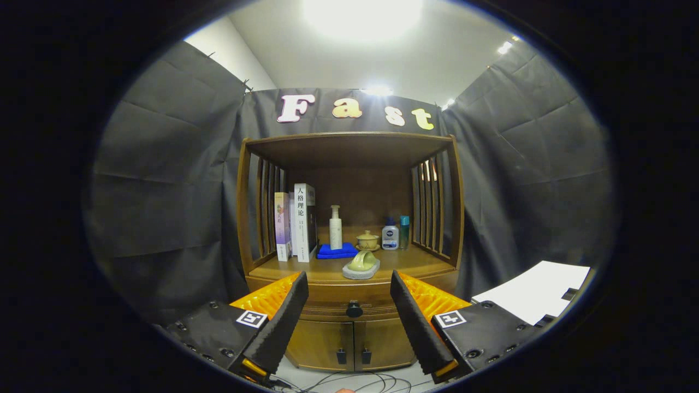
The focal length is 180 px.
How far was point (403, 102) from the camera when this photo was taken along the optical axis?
1.476 metres

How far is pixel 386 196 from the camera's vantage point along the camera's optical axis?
0.735 meters

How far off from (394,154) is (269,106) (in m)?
1.272

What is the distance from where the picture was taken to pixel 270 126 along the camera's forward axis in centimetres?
115.8

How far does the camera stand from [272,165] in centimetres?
57.4

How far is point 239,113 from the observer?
1005 millimetres

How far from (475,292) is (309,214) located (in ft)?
3.801

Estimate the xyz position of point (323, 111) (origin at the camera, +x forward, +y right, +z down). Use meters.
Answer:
(1.294, -0.245, -0.882)

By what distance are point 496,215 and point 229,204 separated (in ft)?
5.184

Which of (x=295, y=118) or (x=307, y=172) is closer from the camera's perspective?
(x=307, y=172)

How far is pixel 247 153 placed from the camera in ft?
1.299

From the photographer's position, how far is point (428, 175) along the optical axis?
595 mm

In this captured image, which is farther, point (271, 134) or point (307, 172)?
point (271, 134)

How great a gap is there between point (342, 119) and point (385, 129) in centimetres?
36.5

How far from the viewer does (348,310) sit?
12.47 inches

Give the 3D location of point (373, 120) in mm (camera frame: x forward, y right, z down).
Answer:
(1359, 172, -805)

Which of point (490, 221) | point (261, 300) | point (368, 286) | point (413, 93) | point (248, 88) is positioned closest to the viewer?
point (261, 300)

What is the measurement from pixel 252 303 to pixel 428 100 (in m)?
2.320

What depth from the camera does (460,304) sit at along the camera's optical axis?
78 millimetres

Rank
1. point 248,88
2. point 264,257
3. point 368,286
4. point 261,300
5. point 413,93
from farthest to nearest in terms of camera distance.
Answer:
point 413,93 > point 248,88 > point 264,257 > point 368,286 > point 261,300

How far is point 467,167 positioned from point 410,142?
3.403 ft

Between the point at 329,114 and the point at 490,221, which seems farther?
the point at 329,114

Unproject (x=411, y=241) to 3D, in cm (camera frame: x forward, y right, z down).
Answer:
(71.1, 24.6, 18.2)
